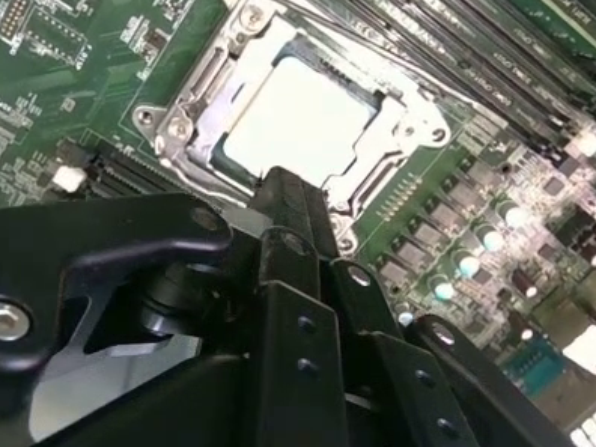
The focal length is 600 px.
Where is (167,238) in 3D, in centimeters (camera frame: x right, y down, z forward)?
(-2.2, 0.3, 9.9)

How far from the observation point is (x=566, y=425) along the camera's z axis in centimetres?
26.0

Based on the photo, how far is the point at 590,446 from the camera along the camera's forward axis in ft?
0.81

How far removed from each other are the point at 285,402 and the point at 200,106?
0.16 m

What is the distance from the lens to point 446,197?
0.795 ft

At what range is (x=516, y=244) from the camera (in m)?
0.26

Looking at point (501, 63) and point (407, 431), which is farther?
point (501, 63)

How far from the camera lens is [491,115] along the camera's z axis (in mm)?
233

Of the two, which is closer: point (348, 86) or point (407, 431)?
point (407, 431)

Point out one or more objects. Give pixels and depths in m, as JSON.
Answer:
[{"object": "cpu", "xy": [295, 125], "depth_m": 0.218}]

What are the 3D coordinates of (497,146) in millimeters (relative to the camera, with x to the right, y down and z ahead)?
(77, -30, 239)

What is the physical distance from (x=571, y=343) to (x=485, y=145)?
0.09 m

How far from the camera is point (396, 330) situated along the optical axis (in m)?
0.11

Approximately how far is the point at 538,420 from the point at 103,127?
17.6 centimetres

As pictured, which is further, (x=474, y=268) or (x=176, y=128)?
(x=474, y=268)

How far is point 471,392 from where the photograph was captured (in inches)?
4.21

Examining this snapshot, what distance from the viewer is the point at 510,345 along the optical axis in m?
0.28

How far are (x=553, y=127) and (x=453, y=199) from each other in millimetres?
44
